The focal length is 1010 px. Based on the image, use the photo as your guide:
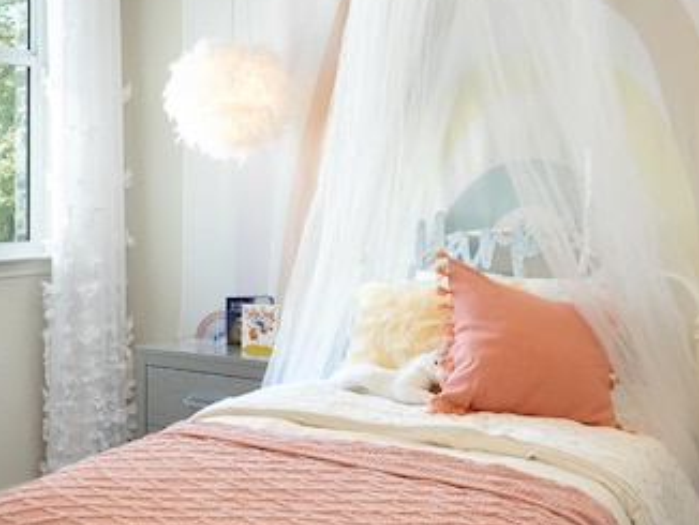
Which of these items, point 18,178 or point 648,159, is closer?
point 648,159

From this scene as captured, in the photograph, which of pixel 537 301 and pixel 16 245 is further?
pixel 16 245

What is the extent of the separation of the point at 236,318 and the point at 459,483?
1.91m

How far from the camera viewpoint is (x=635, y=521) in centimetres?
228

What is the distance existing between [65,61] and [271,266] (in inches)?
47.9

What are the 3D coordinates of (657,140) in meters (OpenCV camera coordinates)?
(1.01, -0.41, 3.38)

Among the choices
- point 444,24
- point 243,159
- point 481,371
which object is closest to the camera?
point 481,371

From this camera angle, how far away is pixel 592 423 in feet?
8.99

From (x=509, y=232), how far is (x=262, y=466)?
151cm

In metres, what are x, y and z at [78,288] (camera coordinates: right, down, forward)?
(-1.13, 0.11, 4.15)

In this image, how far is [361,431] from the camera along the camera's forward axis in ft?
8.48

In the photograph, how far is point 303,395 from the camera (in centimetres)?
293

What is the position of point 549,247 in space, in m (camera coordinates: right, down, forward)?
(0.57, -0.05, 2.94)

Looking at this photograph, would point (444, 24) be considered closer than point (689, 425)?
No

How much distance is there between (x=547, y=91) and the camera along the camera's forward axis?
9.58 ft

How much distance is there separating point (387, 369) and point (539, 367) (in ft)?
1.65

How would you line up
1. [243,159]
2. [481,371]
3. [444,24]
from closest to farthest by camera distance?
[481,371] < [444,24] < [243,159]

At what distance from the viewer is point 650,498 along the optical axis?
7.87ft

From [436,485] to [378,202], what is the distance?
128 cm

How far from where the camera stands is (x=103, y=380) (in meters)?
4.28

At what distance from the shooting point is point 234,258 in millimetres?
4299

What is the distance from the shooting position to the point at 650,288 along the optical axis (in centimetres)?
289

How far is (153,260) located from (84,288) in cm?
43
